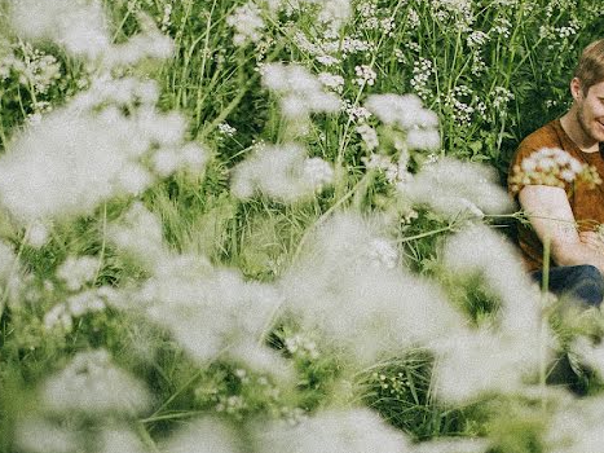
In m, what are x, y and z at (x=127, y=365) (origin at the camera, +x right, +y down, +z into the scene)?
(-0.55, 0.44, 2.58)

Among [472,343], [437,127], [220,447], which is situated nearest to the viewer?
[220,447]

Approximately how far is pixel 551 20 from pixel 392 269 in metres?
2.82

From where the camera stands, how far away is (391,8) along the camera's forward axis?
4756 mm

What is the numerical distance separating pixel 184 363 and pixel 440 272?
1.16 m

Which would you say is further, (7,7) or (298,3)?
(298,3)

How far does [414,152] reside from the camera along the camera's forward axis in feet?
13.0

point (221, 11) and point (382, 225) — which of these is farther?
point (221, 11)

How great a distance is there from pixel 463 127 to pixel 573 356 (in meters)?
1.51

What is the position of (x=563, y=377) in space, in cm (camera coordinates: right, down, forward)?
(105, 61, 312)

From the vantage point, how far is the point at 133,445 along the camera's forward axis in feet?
7.13

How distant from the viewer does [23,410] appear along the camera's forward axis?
215 cm

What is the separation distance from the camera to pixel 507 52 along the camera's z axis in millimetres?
4393

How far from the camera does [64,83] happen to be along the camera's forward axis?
11.7 ft

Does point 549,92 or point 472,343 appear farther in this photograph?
point 549,92

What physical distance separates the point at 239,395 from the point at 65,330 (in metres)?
0.59

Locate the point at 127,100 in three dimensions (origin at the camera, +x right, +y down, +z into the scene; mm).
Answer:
(-608, -440, 2935)

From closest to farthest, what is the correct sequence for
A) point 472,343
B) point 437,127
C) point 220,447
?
point 220,447, point 472,343, point 437,127

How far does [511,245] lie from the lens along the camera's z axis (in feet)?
12.4

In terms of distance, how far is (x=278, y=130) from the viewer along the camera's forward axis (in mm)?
3944

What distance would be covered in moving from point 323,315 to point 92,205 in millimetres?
845

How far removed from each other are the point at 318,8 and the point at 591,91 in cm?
143

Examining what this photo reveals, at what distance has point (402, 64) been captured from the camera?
4645mm
